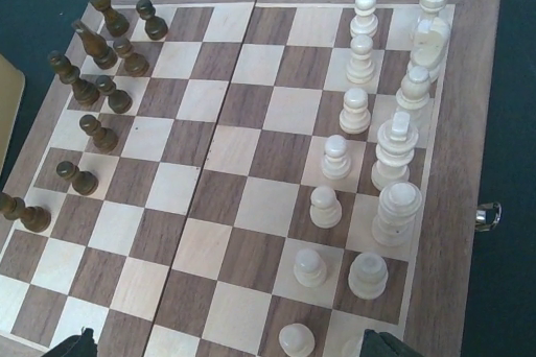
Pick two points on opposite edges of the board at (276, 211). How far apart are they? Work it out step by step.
Physical size ≈ 28.2 cm
Edge pixels: (9, 181), (472, 234)
Apparent size = sqrt((472 - 9)^2 + (234 - 181)^2) = 466 px
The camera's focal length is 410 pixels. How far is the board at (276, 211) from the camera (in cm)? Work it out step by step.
Distance from the camera = focal length * physical size / apparent size = 410 * 28.2 / 466 = 24.8 cm
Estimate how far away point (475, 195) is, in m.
0.20
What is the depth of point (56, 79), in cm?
30.6
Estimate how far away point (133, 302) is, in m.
0.23
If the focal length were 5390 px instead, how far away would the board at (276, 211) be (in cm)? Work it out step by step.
Distance from the camera = focal length * physical size / apparent size = 5390 * 28.2 / 466 = 326.2 cm
